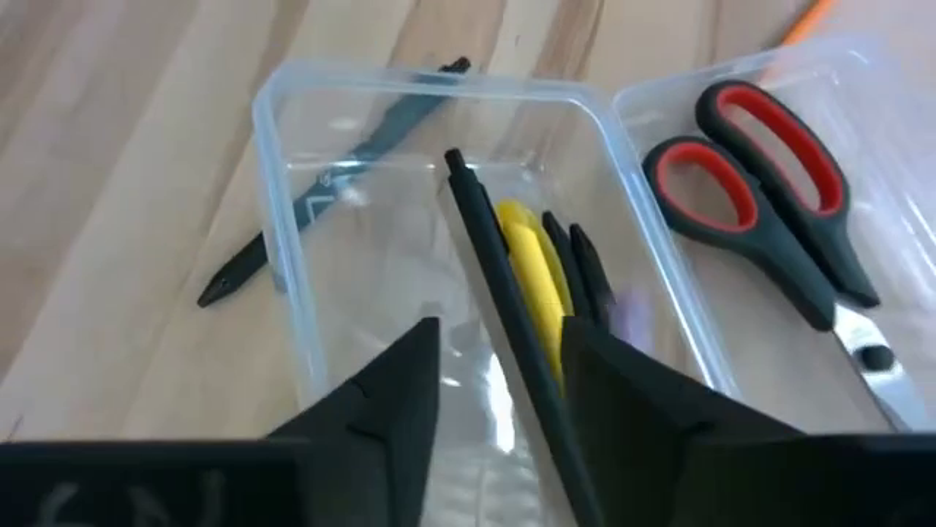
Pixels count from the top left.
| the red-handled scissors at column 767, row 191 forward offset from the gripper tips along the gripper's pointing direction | 9.3 cm |
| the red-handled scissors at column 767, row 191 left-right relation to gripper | right |
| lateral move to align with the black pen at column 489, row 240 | left 0.3 cm |
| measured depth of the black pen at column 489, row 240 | 16.5 cm |
